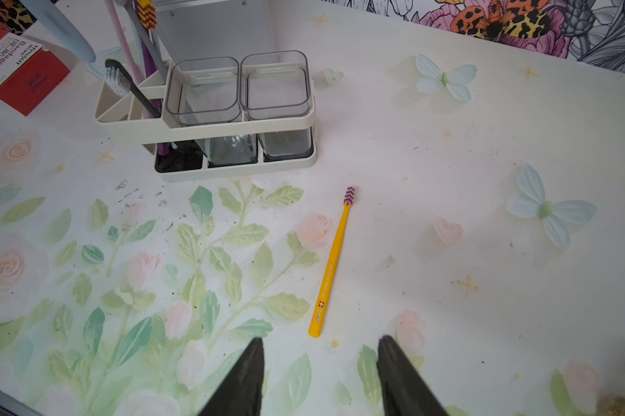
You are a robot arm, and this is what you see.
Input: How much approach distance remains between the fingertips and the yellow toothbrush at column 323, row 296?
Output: Approximately 6.1 in
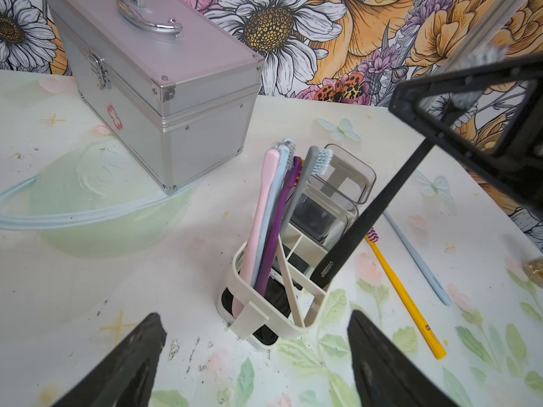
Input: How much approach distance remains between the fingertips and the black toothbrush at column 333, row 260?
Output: Approximately 3.1 in
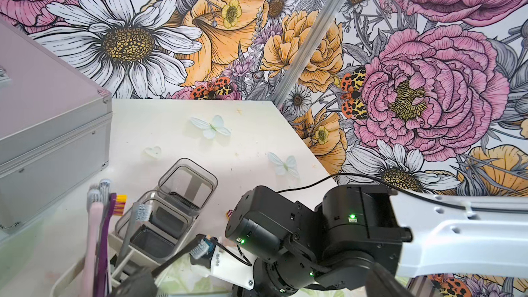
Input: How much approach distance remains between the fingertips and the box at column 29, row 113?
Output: Approximately 7.3 in
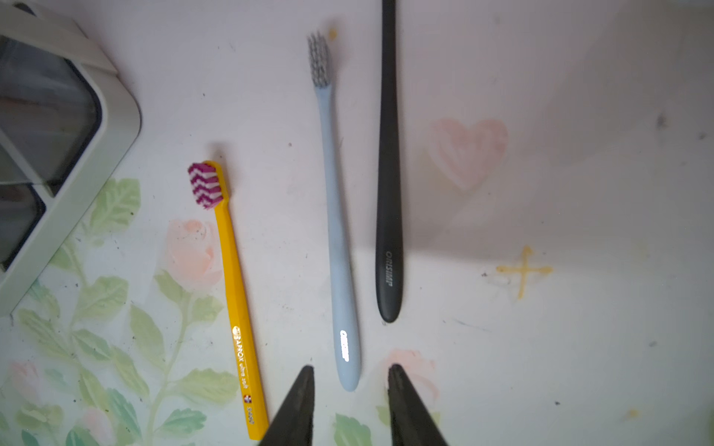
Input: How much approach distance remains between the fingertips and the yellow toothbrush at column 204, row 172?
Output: Approximately 2.8 in
